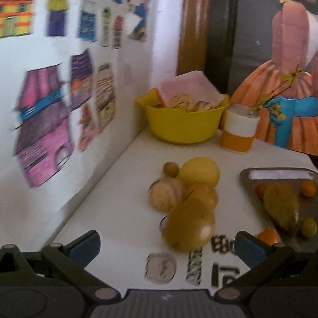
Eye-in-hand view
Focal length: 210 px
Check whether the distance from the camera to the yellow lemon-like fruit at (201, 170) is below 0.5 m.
yes
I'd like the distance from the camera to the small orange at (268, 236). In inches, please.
around 8.4 in
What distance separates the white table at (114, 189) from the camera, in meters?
around 0.318 m
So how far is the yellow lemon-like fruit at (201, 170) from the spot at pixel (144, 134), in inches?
around 10.0 in
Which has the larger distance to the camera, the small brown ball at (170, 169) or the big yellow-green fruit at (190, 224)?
the small brown ball
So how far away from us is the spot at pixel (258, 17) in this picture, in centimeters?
around 58.6 cm
